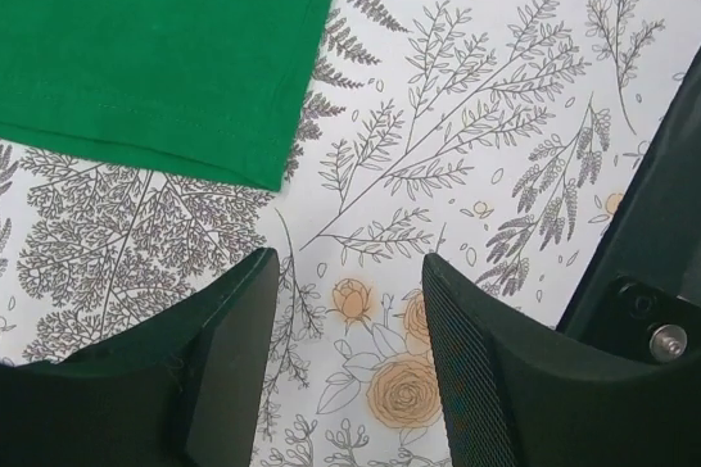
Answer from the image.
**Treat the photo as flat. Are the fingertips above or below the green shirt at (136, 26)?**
below

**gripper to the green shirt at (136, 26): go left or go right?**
left

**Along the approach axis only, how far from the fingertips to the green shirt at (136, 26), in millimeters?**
103 millimeters

